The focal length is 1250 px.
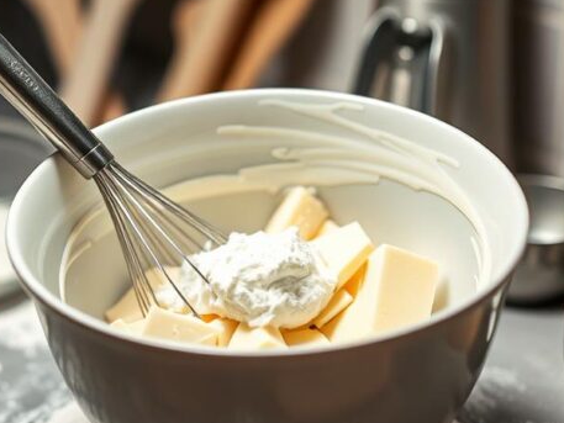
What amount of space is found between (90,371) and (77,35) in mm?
651

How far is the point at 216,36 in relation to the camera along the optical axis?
1.17 metres

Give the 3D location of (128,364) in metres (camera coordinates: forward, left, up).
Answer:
(0.63, 0.08, -0.08)

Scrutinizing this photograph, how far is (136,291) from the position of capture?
80 centimetres

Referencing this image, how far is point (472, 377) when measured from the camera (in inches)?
27.4

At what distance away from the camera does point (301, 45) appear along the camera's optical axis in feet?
4.19

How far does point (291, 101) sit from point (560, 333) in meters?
0.28

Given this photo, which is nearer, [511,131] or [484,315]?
[484,315]

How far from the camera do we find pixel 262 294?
732mm

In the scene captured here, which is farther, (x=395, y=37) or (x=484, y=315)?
(x=395, y=37)

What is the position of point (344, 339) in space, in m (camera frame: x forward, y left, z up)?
(0.75, -0.04, -0.08)

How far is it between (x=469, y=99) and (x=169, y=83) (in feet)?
1.03

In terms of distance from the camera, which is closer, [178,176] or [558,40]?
[178,176]

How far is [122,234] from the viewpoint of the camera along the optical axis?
2.58 ft

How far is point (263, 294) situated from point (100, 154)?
0.13 m

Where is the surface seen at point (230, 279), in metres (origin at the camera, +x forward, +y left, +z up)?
(0.73, 0.03, -0.04)

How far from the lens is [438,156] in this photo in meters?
0.80

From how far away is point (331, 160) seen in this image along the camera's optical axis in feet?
2.80

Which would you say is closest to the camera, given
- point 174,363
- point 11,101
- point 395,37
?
point 174,363

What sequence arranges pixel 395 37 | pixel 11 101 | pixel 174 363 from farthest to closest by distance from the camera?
1. pixel 395 37
2. pixel 11 101
3. pixel 174 363

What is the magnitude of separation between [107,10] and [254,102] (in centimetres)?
42

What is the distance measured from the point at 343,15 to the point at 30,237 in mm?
569

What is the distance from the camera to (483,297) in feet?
2.13
